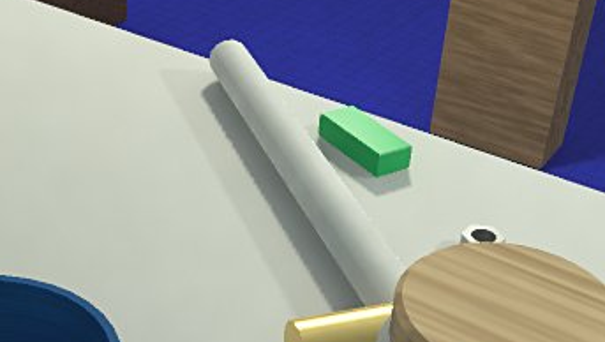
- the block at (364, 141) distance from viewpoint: 59.1cm
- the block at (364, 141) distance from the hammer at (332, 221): 9.6cm
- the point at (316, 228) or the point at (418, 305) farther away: the point at (316, 228)
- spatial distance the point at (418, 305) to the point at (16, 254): 27.4cm
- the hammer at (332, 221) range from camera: 50.7cm
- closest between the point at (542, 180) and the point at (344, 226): the point at (344, 226)
